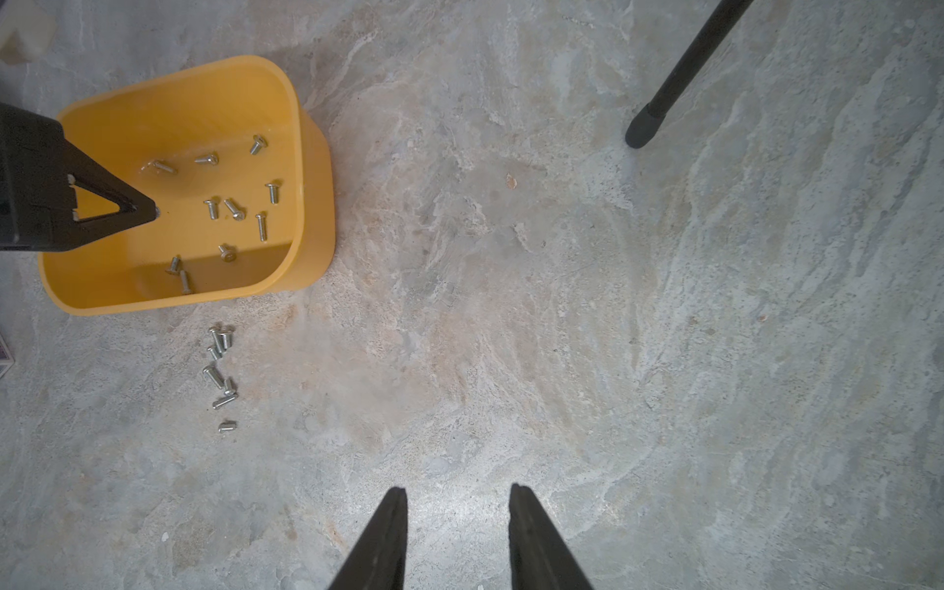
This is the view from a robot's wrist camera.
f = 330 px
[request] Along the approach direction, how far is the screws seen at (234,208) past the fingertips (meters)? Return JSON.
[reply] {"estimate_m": 0.256}
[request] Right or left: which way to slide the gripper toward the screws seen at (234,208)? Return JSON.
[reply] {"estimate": "left"}
